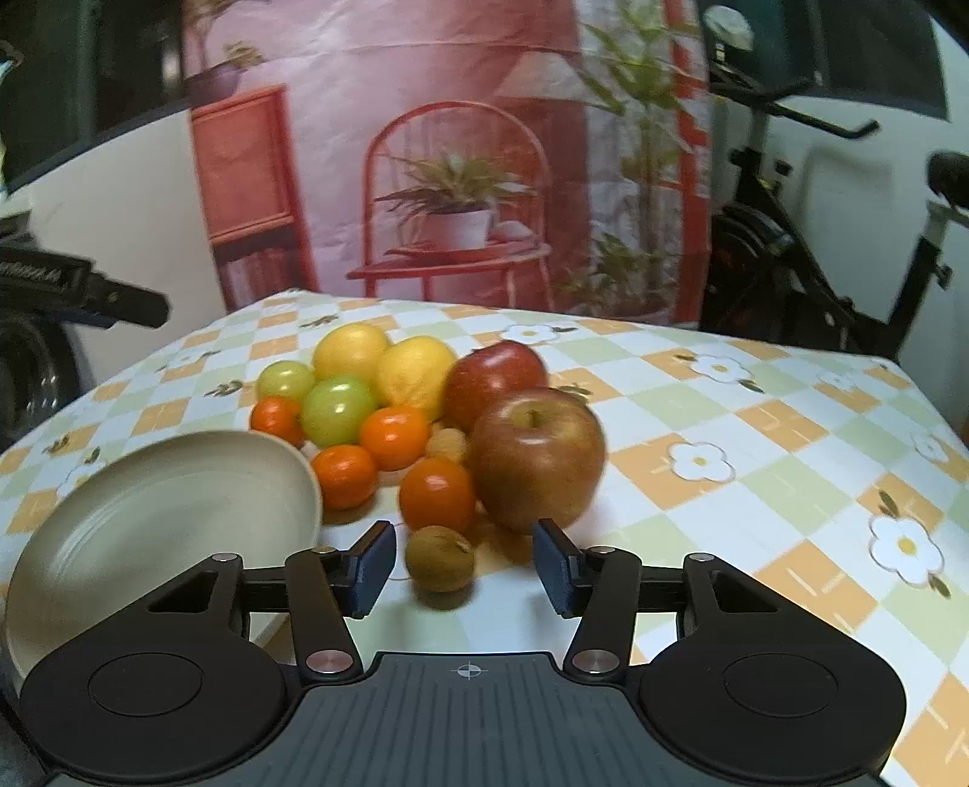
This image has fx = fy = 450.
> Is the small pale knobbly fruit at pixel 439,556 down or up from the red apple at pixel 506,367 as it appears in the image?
Down.
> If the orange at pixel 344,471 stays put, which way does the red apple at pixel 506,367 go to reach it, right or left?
Left.
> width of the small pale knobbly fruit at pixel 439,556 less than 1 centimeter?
Nope.
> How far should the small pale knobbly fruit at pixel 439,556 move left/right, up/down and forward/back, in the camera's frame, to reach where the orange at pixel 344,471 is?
Left: 5.0 centimeters, up: 2.7 centimeters, forward: 5.2 centimeters.
